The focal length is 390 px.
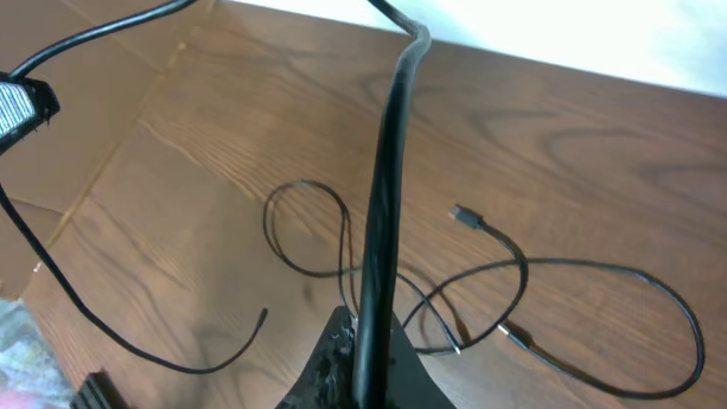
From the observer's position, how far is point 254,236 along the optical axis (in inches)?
23.90

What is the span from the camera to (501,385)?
40.8cm

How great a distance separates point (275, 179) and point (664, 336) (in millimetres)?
527

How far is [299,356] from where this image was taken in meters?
0.511

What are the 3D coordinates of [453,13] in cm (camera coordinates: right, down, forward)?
(12.1, -25.6, 51.3)

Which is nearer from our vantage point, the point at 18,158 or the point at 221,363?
the point at 221,363

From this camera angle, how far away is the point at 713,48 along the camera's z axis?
369 mm

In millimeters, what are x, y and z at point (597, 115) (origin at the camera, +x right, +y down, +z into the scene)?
(276, -105, 457)

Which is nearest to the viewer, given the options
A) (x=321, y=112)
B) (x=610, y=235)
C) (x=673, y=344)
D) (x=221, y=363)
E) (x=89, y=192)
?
(x=673, y=344)

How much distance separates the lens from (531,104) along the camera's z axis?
1.620ft

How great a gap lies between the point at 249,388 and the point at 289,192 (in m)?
0.286

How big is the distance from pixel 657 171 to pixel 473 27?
28.3 cm

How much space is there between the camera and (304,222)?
0.577 meters

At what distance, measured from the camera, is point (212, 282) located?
0.612 meters

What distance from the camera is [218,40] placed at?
0.826m

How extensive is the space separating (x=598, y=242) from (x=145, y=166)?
805 mm

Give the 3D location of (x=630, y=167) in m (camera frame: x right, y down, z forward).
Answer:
(0.293, -0.040, 0.425)

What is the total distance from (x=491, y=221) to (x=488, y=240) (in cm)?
2.4

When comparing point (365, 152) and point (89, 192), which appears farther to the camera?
point (89, 192)

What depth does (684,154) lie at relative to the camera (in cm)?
40.9

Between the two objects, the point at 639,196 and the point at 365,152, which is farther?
the point at 365,152

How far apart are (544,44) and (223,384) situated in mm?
627

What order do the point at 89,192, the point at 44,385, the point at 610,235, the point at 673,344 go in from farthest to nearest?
the point at 44,385 > the point at 89,192 > the point at 610,235 > the point at 673,344
